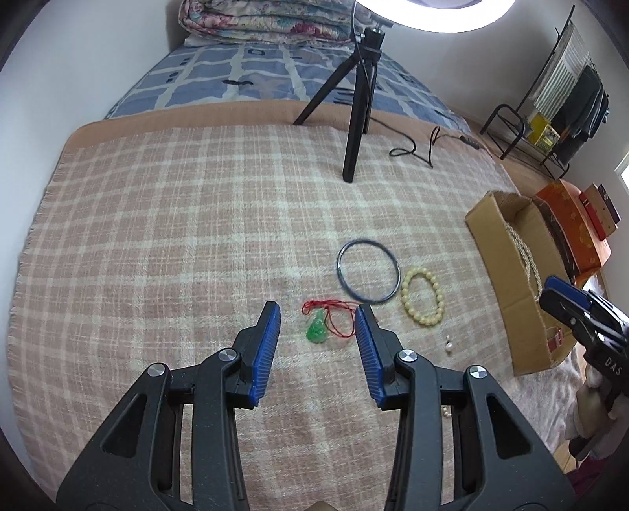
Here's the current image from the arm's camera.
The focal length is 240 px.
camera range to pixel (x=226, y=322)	184 millimeters
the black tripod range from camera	273 millimeters
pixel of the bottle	not in frame
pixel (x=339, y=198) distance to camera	280 millimeters
